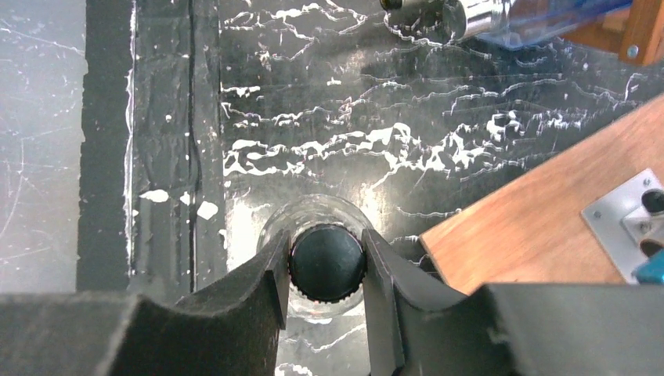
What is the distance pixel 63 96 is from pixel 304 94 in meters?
0.275

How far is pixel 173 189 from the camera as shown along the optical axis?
0.377 meters

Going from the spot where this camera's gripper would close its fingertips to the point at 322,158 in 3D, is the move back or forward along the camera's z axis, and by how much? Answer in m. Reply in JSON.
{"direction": "forward", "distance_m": 0.237}

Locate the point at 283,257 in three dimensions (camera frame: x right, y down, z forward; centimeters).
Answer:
(-1.6, 2.2, 11.3)

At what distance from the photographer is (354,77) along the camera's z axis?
0.402 m

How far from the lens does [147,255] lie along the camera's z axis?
365mm

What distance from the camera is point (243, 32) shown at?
40.5 cm

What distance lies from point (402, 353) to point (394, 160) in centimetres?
33.4

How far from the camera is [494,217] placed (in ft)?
1.218

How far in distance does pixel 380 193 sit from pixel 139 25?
348 mm

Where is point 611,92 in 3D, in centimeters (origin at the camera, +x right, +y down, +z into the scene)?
(34.4, -12.2, 41.3)

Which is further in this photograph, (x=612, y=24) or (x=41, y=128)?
(x=41, y=128)

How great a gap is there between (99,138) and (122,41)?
0.119 metres

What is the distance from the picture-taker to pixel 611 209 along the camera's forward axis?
37.5 cm

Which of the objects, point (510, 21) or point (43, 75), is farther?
point (43, 75)

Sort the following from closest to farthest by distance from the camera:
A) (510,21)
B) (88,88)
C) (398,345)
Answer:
1. (398,345)
2. (510,21)
3. (88,88)

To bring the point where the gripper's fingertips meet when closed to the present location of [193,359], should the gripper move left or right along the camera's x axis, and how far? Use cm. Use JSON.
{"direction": "left", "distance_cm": 1.9}

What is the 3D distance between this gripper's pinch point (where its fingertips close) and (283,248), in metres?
0.035

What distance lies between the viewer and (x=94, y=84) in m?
0.386

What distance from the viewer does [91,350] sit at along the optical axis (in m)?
0.031

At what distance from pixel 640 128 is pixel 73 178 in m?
0.649

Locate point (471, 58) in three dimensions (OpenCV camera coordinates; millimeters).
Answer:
(170, -162, 412)

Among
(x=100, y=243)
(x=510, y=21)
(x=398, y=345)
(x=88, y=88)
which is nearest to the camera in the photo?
(x=398, y=345)

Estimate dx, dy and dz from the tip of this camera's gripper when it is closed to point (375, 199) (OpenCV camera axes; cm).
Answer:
(5.0, -1.0, 23.3)

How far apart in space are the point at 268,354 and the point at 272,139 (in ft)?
1.051

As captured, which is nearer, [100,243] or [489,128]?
[100,243]

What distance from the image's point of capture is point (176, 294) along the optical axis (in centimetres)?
36.1
